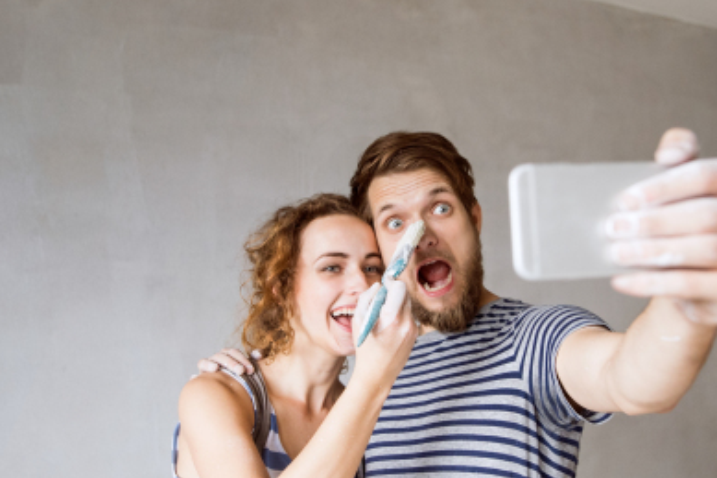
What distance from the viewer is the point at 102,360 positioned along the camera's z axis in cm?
175

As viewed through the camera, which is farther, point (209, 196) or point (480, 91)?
point (480, 91)

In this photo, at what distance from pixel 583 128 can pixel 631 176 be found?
7.19 feet

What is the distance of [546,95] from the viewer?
8.52ft

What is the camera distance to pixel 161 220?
72.6 inches

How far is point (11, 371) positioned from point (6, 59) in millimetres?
760

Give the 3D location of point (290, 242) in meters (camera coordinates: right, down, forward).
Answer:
(-0.13, 0.01, 1.32)

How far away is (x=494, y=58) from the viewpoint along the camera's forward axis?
8.13ft

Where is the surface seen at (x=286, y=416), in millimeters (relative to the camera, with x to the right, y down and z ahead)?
(-132, 327, 1234)

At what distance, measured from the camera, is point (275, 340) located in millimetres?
1297

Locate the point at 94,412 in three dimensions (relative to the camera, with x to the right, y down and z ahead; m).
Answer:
(-0.68, 0.45, 1.74)

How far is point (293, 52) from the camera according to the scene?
81.2 inches

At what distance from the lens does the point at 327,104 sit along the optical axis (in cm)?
211

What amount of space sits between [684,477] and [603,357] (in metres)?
2.46

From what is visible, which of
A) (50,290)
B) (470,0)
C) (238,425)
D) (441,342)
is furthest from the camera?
(470,0)

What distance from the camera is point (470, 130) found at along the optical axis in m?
2.41

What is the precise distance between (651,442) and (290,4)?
2232mm

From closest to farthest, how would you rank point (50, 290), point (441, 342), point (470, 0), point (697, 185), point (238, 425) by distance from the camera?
point (697, 185)
point (238, 425)
point (441, 342)
point (50, 290)
point (470, 0)

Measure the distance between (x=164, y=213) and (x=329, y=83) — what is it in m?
0.66

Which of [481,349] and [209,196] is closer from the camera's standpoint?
[481,349]

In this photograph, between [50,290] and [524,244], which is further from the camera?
[50,290]

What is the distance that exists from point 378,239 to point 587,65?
1.78m

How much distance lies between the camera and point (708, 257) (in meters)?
0.53
